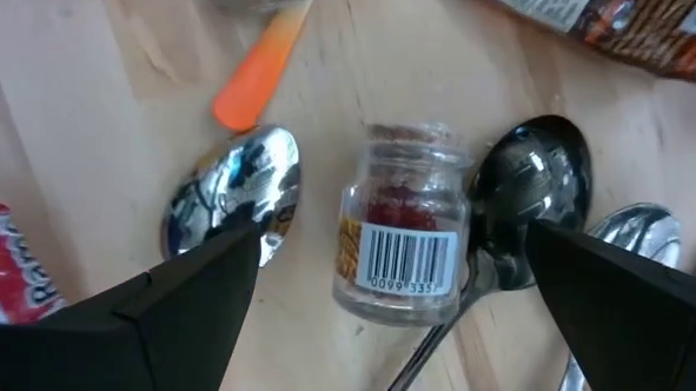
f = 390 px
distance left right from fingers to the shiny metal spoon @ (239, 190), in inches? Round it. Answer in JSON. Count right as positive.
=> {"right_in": -2}
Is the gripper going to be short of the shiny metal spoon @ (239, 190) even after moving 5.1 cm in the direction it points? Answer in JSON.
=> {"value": false}
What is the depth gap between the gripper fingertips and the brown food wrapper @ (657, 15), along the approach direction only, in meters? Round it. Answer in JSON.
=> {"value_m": 0.03}
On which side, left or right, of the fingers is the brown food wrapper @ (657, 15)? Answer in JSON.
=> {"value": "right"}
